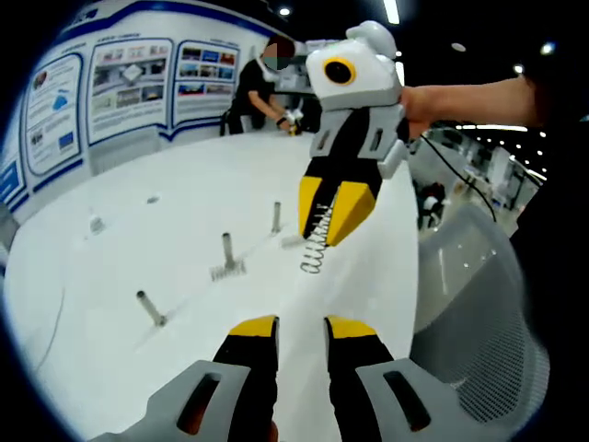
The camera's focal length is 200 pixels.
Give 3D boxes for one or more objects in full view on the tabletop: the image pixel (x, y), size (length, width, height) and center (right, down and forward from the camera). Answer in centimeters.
1. metal peg: [157, 318], [1.6, 1.0, 5.8], [-15.7, 9.8, 15.6] cm
2. metal peg: [230, 262], [1.1, 0.6, 5.5], [-9.0, 4.5, 25.6] cm

